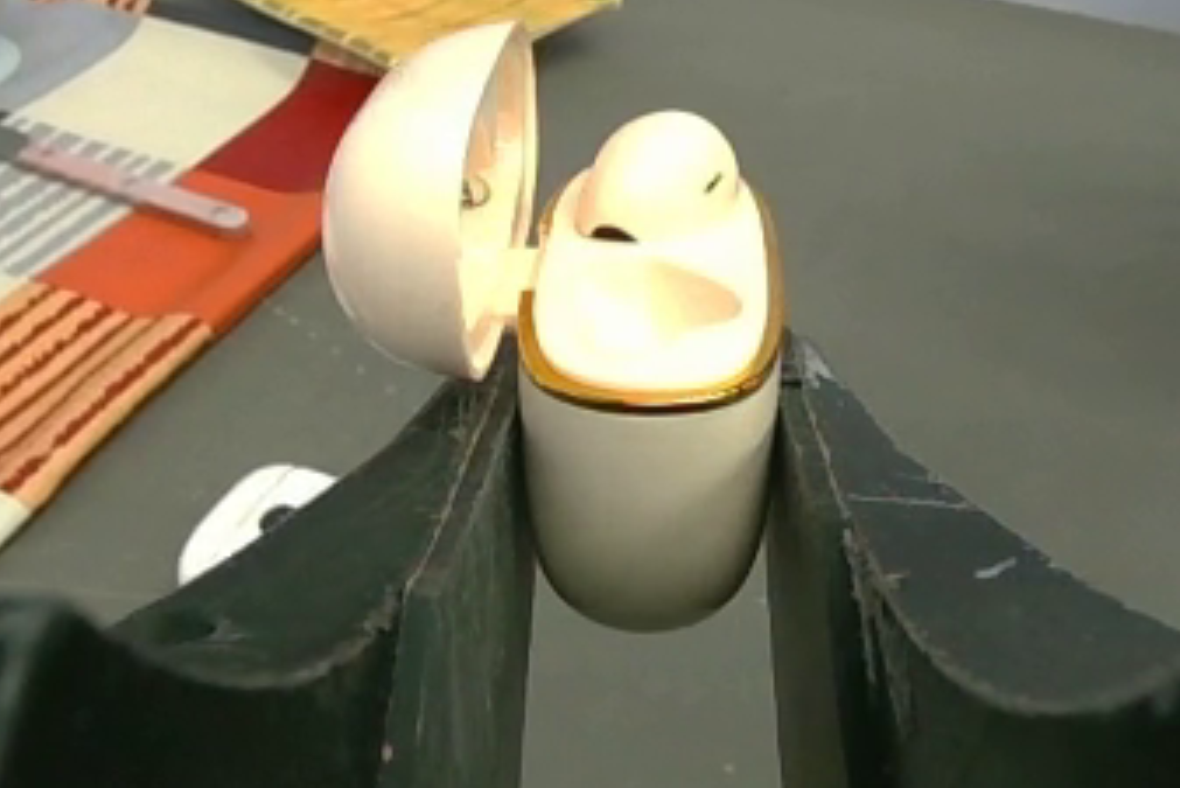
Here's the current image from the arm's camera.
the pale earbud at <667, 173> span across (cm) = 1.5
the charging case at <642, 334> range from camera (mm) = 112
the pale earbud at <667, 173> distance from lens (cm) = 13.2
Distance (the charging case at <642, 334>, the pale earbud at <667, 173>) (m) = 0.024
